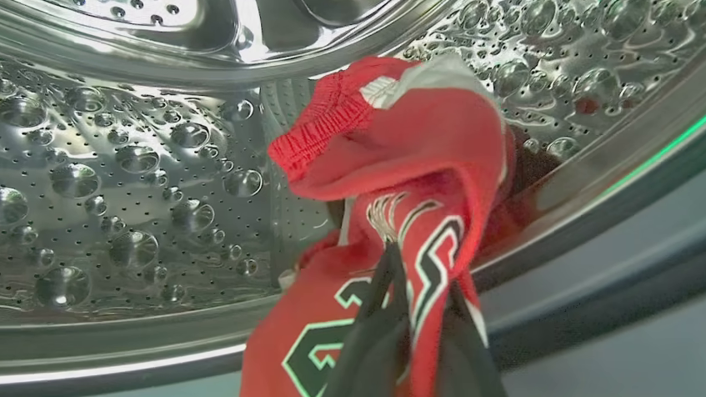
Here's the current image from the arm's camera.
point 254,57 camera distance:
36.4 centimetres
range to point 196,14:
33.8 centimetres
viewer distance to point 365,32:
35.1 centimetres
camera range to point 141,36:
34.0 centimetres
point 240,21 observed depth:
34.5 centimetres
spatial distance point 196,14 to point 254,57:
5.1 centimetres
point 240,21 distance from point 141,36:
7.4 centimetres
